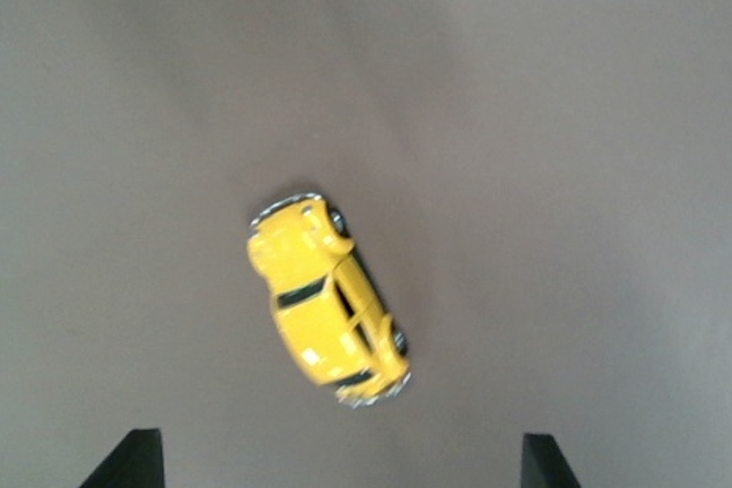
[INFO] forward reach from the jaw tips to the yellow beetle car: 12 cm
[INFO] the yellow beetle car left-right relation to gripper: left
